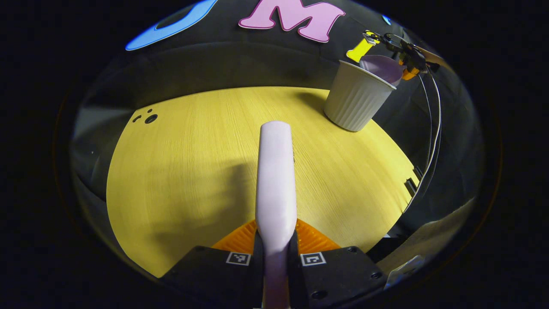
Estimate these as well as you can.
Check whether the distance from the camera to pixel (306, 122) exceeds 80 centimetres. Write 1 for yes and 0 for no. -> 0
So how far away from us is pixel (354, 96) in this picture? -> around 31.7 centimetres
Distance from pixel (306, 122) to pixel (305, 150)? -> around 12.9 centimetres
